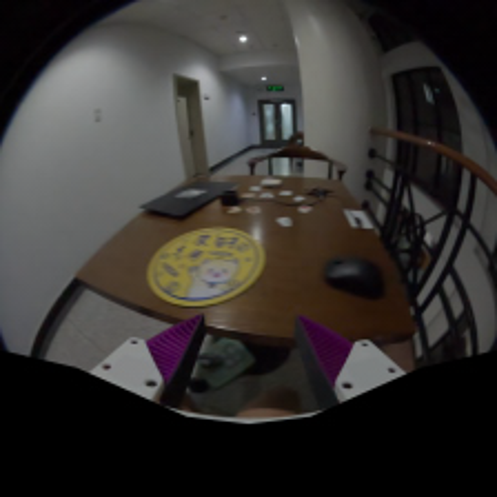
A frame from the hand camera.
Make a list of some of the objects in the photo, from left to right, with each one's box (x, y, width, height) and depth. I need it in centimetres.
small white object: [91, 337, 73, 65], 6.8 cm
black laptop: [140, 182, 97, 38], 59.7 cm
round yellow mat: [146, 229, 118, 77], 34.3 cm
small white object: [175, 189, 31, 11], 64.4 cm
small black box: [220, 189, 20, 17], 55.5 cm
black cable: [244, 189, 95, 17], 59.5 cm
wooden chair: [248, 144, 98, 36], 132.8 cm
black computer mouse: [324, 257, 60, 43], 25.7 cm
small white object: [335, 339, 71, 63], 7.0 cm
small white object: [344, 209, 31, 20], 48.3 cm

